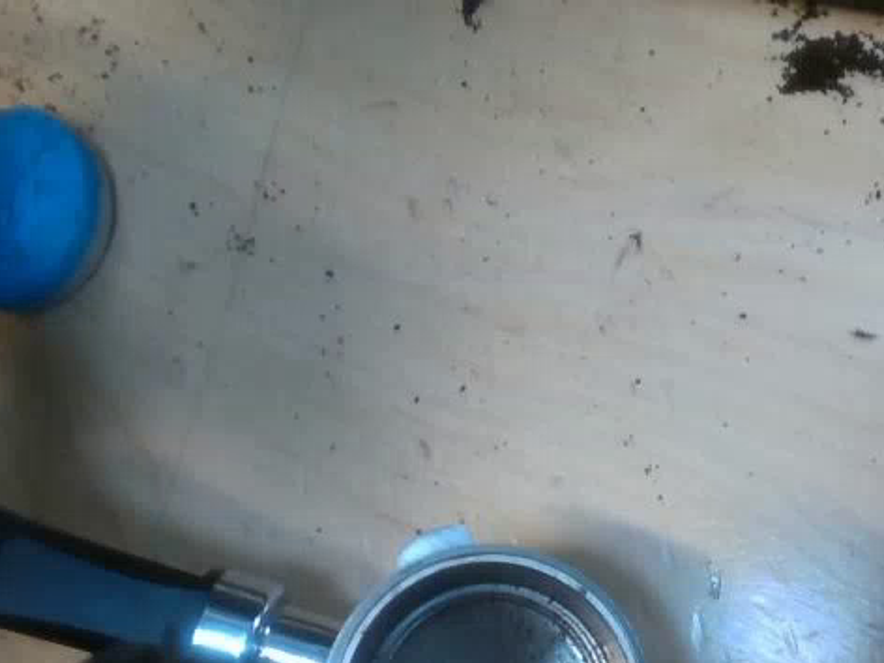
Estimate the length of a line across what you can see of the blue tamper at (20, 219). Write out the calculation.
Physical size ≈ 5.0 cm
Edges: (20, 107), (20, 311)
Size in pixels = 311 − 107 = 204 px
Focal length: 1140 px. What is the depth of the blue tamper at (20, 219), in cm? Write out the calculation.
Distance from the camera = focal length × physical size / size in pixels = 1140 × 5.0 / 204 = 27.9 cm
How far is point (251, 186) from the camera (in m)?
0.280
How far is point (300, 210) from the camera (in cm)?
27.5
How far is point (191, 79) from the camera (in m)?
0.289
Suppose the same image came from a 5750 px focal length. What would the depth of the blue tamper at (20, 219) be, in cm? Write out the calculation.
Distance from the camera = focal length × physical size / size in pixels = 5750 × 5.0 / 204 = 140.9 cm
